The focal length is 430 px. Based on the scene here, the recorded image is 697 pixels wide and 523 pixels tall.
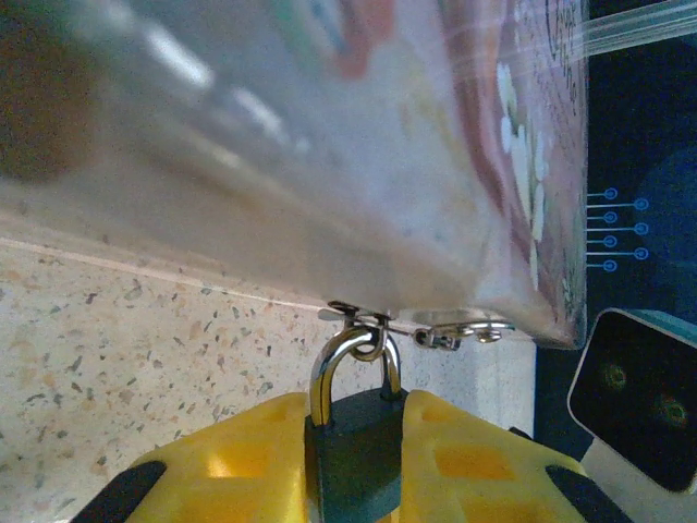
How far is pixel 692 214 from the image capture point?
1.919ft

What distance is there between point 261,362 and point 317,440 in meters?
0.07

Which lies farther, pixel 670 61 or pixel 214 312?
pixel 670 61

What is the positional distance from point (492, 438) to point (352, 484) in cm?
2.8

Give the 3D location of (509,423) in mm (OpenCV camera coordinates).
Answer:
(175, 177, 459)

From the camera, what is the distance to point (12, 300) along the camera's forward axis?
3.16 inches

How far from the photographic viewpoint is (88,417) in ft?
0.30

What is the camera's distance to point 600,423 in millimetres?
141

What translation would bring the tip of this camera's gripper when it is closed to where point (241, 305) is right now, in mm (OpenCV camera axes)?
(-34, -21, 37)

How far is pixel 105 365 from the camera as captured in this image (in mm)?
95

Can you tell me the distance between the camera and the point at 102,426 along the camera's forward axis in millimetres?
95

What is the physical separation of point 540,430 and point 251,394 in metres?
0.64

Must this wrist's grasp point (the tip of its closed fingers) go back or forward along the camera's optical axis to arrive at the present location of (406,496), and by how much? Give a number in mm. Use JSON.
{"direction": "back", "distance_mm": 35}

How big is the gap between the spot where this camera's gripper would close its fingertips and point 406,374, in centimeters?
14.6

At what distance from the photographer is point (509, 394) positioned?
0.46m

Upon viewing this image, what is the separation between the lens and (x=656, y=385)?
0.13 meters

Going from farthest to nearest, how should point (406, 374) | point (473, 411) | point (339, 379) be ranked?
point (473, 411) > point (406, 374) > point (339, 379)

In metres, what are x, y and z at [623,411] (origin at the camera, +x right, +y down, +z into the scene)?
(0.088, 0.048, 0.135)

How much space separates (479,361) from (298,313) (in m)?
0.25

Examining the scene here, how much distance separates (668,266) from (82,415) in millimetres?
713

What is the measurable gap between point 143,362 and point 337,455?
2.18 inches

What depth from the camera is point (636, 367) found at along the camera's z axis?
0.434 ft

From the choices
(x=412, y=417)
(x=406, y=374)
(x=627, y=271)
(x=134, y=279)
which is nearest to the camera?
(x=412, y=417)

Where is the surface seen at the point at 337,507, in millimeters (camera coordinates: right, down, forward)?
(-2, 45, 76)

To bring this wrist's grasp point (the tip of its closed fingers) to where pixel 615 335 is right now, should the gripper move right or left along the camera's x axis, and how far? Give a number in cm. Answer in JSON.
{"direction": "right", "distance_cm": 8.7}

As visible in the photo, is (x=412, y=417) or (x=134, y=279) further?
(x=134, y=279)

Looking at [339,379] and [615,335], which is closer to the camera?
[615,335]
